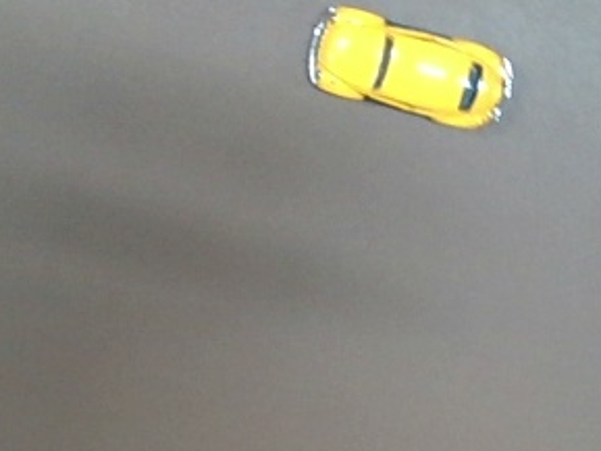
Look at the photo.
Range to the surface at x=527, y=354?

0.499 m

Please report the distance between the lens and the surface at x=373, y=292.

0.500 m

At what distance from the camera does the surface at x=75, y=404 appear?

0.532 m

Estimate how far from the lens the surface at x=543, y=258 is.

0.487 m

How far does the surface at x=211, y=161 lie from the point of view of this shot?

0.493 m

